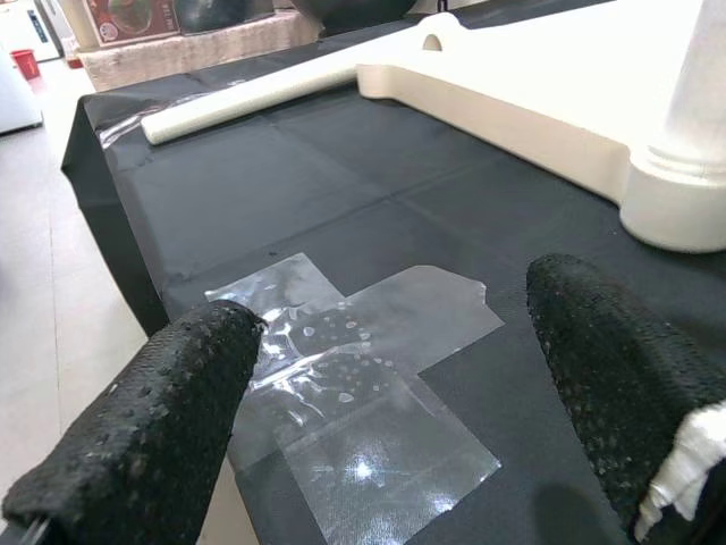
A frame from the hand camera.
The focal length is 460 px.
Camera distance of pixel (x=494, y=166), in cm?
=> 30.9 centimeters, roughly.
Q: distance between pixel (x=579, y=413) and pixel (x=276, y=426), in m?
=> The distance is about 0.112 meters.
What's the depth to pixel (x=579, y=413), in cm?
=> 8.2 centimeters or so.
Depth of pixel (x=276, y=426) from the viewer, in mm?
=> Approximately 164 millimeters.
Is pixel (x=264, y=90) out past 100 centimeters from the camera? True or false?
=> False.
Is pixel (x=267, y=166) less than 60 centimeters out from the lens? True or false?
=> True.
